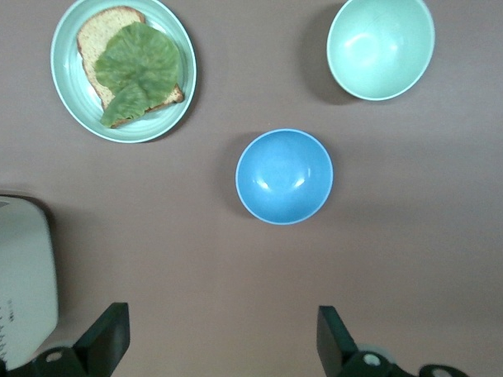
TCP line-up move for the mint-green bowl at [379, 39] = right 0.20 metres, then up 0.26 metres
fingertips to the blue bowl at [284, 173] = 0.35 metres
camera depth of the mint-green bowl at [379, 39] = 0.44 metres
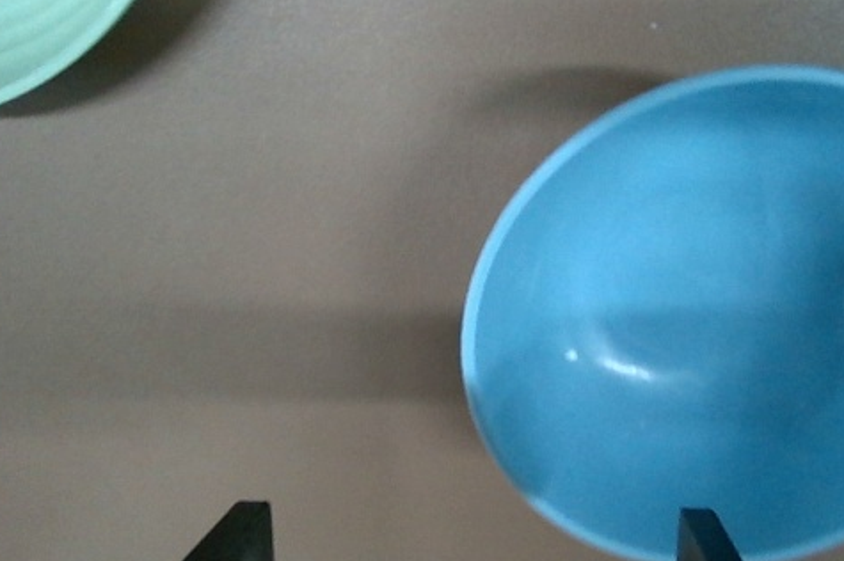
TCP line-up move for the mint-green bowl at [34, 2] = left 0.12 metres, then up 0.14 metres
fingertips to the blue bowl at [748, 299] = 0.11 metres
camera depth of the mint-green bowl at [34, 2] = 0.18 metres
